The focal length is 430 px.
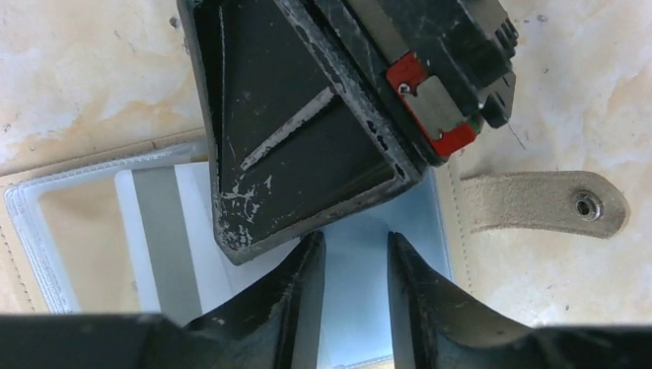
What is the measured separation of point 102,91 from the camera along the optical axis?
5.81 inches

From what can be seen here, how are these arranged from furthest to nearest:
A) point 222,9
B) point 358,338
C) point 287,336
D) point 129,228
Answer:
point 358,338 → point 129,228 → point 222,9 → point 287,336

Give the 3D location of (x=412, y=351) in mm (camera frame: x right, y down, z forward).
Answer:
(16, 30, 76)

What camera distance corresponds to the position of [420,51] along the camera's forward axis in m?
0.067

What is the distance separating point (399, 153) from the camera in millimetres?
79

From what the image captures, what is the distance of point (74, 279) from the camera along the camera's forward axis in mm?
150

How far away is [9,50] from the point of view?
0.474 feet

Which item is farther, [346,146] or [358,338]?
[358,338]

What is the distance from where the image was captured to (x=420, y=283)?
9.5cm

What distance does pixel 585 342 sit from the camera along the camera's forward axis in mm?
31

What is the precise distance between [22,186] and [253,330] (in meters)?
0.122

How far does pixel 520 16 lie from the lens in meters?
0.148

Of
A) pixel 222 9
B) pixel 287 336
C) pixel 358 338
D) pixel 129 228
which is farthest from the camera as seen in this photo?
pixel 358 338

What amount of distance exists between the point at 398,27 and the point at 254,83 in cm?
4.5

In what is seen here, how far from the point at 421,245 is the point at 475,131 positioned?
9.2 centimetres

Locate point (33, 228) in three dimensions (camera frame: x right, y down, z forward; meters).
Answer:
(-0.099, 0.015, 0.150)

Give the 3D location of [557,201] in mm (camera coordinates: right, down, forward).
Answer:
(87, 7, 154)

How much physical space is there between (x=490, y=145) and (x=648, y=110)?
0.064 metres

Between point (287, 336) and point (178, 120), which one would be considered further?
point (178, 120)

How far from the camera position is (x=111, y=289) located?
152 millimetres

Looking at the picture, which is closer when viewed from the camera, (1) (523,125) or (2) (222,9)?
(2) (222,9)

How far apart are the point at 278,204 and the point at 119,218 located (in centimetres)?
6.7

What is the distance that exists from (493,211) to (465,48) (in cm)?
10.7
